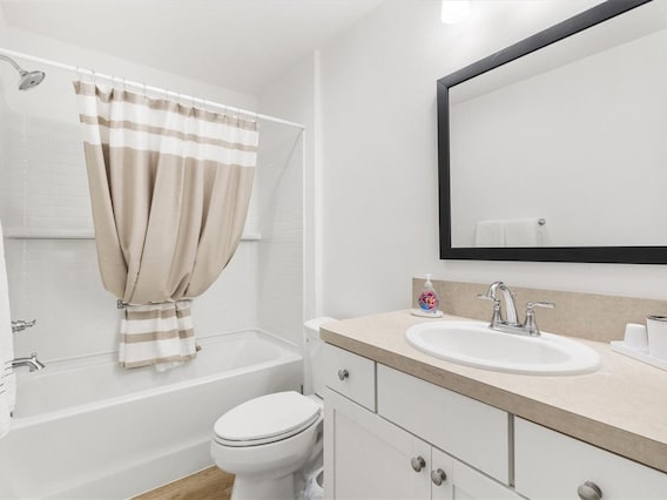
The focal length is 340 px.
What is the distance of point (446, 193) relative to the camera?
1.39 metres

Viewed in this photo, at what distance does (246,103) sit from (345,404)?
2570 millimetres

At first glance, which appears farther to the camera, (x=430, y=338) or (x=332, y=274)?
(x=332, y=274)

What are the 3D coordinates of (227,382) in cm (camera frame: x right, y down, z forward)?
(-59, 73, 187)

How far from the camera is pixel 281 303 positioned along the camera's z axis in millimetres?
2564

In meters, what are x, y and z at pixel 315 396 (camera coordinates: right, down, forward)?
(-0.10, 0.82, 1.88)

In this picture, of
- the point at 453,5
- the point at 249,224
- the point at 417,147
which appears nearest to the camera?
the point at 453,5

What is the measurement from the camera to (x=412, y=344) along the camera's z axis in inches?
37.2

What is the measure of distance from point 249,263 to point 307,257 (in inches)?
31.7

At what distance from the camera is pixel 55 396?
2.00m

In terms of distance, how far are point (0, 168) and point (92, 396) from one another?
138cm

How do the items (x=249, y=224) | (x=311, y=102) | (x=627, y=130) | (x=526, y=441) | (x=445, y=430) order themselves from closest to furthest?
(x=526, y=441) < (x=445, y=430) < (x=627, y=130) < (x=311, y=102) < (x=249, y=224)

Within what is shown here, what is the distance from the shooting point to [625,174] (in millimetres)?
939

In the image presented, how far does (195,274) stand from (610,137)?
2.00 meters

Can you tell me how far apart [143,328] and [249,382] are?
740 mm

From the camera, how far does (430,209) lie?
149 centimetres

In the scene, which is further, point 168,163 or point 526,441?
point 168,163

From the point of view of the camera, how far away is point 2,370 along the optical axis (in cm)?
90

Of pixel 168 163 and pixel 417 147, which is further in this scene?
pixel 168 163

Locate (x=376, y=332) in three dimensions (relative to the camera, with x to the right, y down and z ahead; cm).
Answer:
(14, 27, 111)

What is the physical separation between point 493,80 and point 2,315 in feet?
5.70

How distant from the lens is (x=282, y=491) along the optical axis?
4.90 ft

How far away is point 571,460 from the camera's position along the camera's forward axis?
1.88 ft
